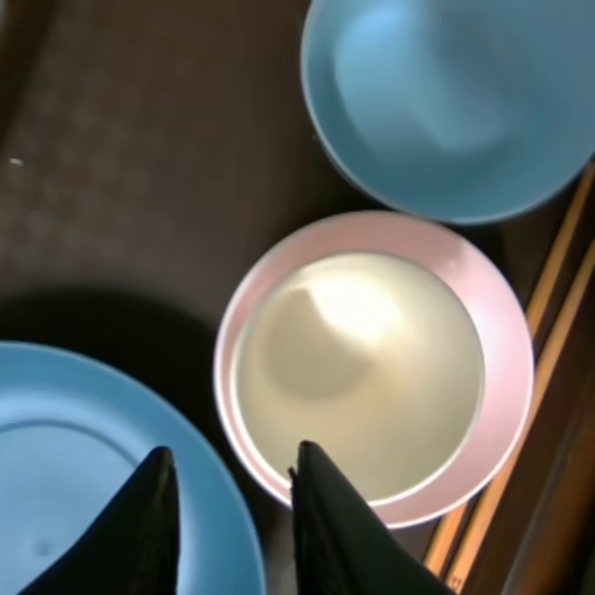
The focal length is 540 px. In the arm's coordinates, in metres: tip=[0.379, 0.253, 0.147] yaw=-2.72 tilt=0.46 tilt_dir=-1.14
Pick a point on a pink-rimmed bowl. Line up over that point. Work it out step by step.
Pink-rimmed bowl: at (379, 232)
Where the gripper would land: (227, 397)
Error right in the picture ≈ 0.058 m
Error up in the picture ≈ 0.063 m
Picture right, in the arm's axes = (cos(yaw), sin(yaw)) = (cos(-2.72), sin(-2.72)) = (-0.912, -0.409)
Picture up, in the arm's axes = (-sin(yaw), cos(yaw)) = (0.409, -0.912)
Move = error right × picture right + error up × picture up = 0.058 × (-0.912, -0.409) + 0.063 × (0.409, -0.912) = (-0.027, -0.081) m
Goal = tip + move = (0.379, 0.253) + (-0.027, -0.081) = (0.352, 0.172) m
Length of the move = √((-0.027)² + (-0.081)²) = 0.085 m
Lined up before the move (within 0.02 m)? 0.085 ≥ 0.02, so no
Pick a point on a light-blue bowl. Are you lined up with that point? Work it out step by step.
Light-blue bowl: at (463, 88)
Where the gripper would land: (227, 397)
Error right in the picture ≈ 0.106 m
Error up in the picture ≈ 0.134 m
Picture right, in the arm's axes = (cos(yaw), sin(yaw)) = (cos(-2.72), sin(-2.72)) = (-0.912, -0.409)
Picture up, in the arm's axes = (-sin(yaw), cos(yaw)) = (0.409, -0.912)
Move = error right × picture right + error up × picture up = 0.106 × (-0.912, -0.409) + 0.134 × (0.409, -0.912) = (-0.042, -0.166) m
Goal = tip + move = (0.379, 0.253) + (-0.042, -0.166) = (0.337, 0.087) m
Length of the move = √((-0.042)² + (-0.166)²) = 0.171 m
Lined up (within 0.02 m)? 0.171 ≥ 0.02, so no
